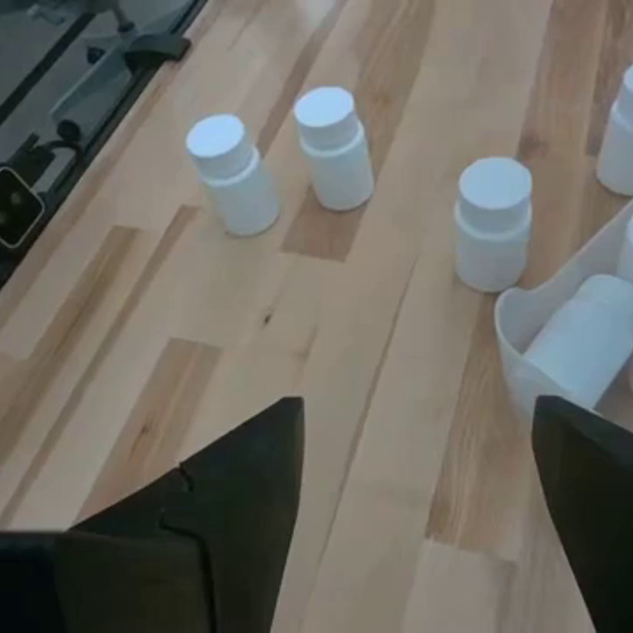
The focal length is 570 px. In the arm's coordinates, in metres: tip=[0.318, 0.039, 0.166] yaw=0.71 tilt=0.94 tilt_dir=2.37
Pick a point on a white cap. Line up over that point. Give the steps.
White cap: at (220, 150)
Where the gripper would land: (437, 575)
Gap right in the image: about -0.108 m
Gap up in the image: about 0.214 m
Image right, in the arm's axes = (cos(yaw), sin(yaw)) = (cos(0.71), sin(0.71)) = (0.758, 0.652)
Image up, in the arm's axes = (-sin(yaw), cos(yaw)) = (-0.652, 0.758)
Move = gap right * image right + gap up * image up = -0.108 * (0.758, 0.652) + 0.214 * (-0.652, 0.758) = (-0.221, 0.092) m
Target = tip + move = (0.318, 0.039) + (-0.221, 0.092) = (0.097, 0.131) m
Length of the move = sqrt((-0.221)^2 + 0.092^2) = 0.239 m
Already lined up (within 0.02 m)? 0.239 >= 0.02, so no
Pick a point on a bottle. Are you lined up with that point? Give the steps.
Bottle: at (236, 181)
Where the gripper would land: (437, 575)
Gap right in the image: about -0.105 m
Gap up in the image: about 0.210 m
Image right, in the arm's axes = (cos(yaw), sin(yaw)) = (cos(0.71), sin(0.71)) = (0.758, 0.652)
Image up, in the arm's axes = (-sin(yaw), cos(yaw)) = (-0.652, 0.758)
Move = gap right * image right + gap up * image up = -0.105 * (0.758, 0.652) + 0.210 * (-0.652, 0.758) = (-0.217, 0.091) m
Target = tip + move = (0.318, 0.039) + (-0.217, 0.091) = (0.101, 0.130) m
Length of the move = sqrt((-0.217)^2 + 0.091^2) = 0.235 m
Lined up (within 0.02 m)? 0.235 >= 0.02, so no
